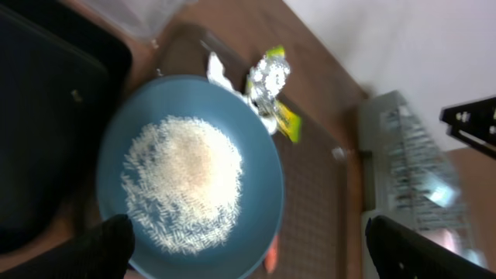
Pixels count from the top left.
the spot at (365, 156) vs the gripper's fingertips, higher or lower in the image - higher
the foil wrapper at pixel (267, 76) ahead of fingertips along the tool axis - 30 centimeters
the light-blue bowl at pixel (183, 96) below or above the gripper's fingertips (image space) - above
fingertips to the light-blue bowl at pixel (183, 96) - 21 centimeters
